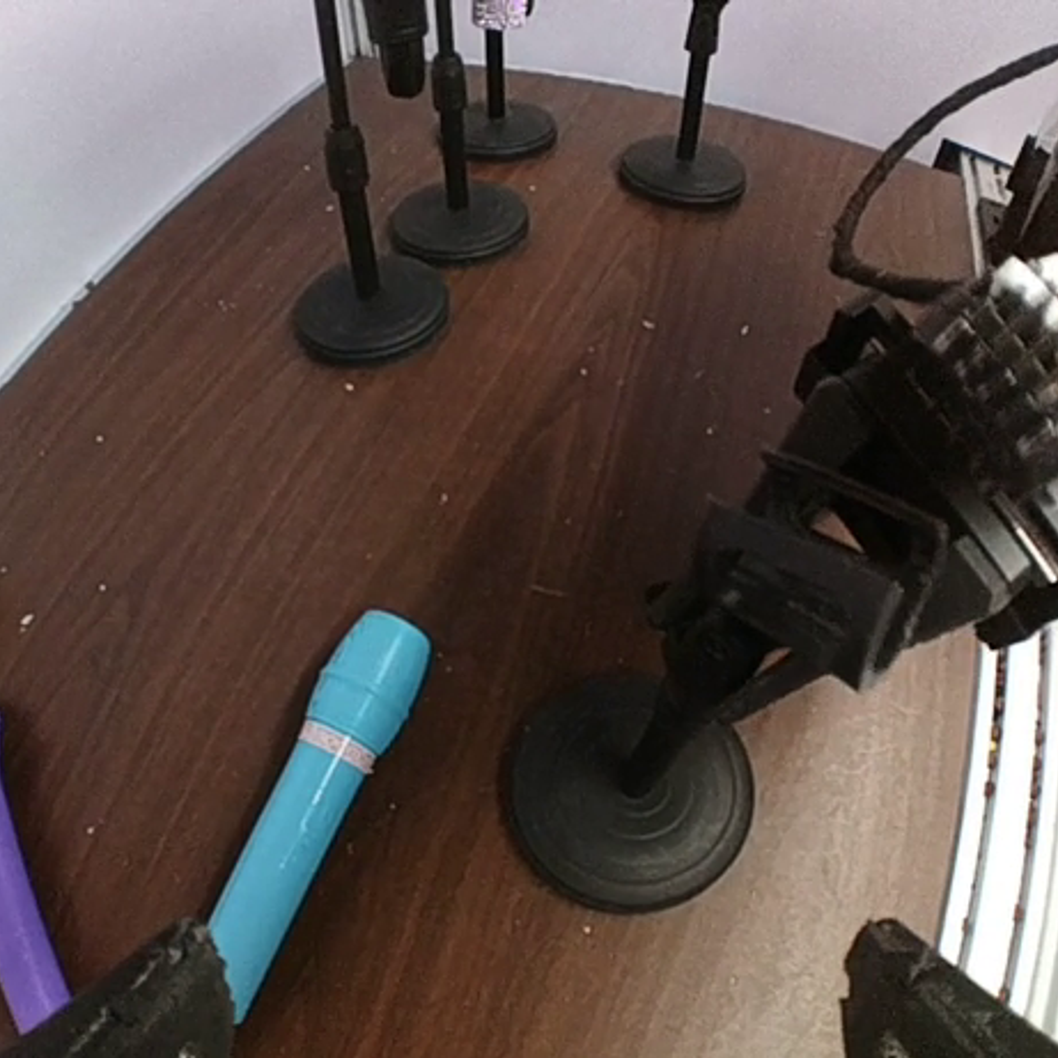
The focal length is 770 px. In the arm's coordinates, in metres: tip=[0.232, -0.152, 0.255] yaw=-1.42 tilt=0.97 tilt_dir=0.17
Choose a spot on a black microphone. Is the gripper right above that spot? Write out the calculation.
Black microphone: at (389, 28)
Where the gripper would land: (550, 989)
Gap right in the image ~ -0.077 m
Gap up in the image ~ 0.395 m
Image right, in the arm's axes = (cos(yaw), sin(yaw)) = (cos(-1.42), sin(-1.42)) = (0.150, -0.989)
Image up, in the arm's axes = (-sin(yaw), cos(yaw)) = (0.989, 0.150)
Move = gap right * image right + gap up * image up = -0.077 * (0.150, -0.989) + 0.395 * (0.989, 0.150) = (0.379, 0.135) m
Target = tip + move = (0.232, -0.152) + (0.379, 0.135) = (0.611, -0.017) m
Distance to move = sqrt(0.379**2 + 0.135**2) = 0.402 m
Lined up (within 0.02 m)? 0.402 >= 0.02, so no
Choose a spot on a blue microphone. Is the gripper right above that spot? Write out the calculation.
Blue microphone: at (375, 675)
Where the gripper would land: (550, 989)
Gap right in the image ~ -0.078 m
Gap up in the image ~ 0.133 m
Image right, in the arm's axes = (cos(yaw), sin(yaw)) = (cos(-1.42), sin(-1.42)) = (0.150, -0.989)
Image up, in the arm's axes = (-sin(yaw), cos(yaw)) = (0.989, 0.150)
Move = gap right * image right + gap up * image up = -0.078 * (0.150, -0.989) + 0.133 * (0.989, 0.150) = (0.120, 0.097) m
Target = tip + move = (0.232, -0.152) + (0.120, 0.097) = (0.352, -0.055) m
Distance to move = sqrt(0.120**2 + 0.097**2) = 0.154 m
Lined up (within 0.02 m)? 0.154 >= 0.02, so no
